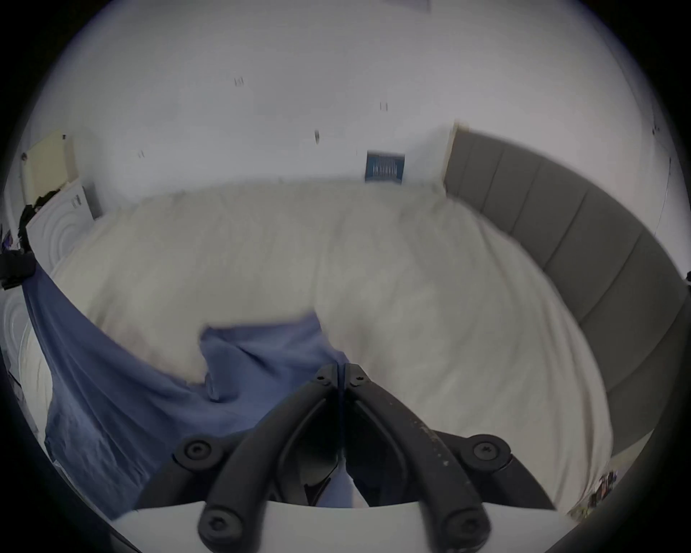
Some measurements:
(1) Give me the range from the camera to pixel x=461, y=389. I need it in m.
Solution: 0.208 metres
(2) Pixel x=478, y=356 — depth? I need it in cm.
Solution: 23.7 centimetres
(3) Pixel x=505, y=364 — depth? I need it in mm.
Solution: 223 millimetres
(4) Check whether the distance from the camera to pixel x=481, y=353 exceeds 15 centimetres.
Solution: Yes
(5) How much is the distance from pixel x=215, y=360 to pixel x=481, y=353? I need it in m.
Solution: 0.360 metres
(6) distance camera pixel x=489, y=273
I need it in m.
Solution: 0.365 metres
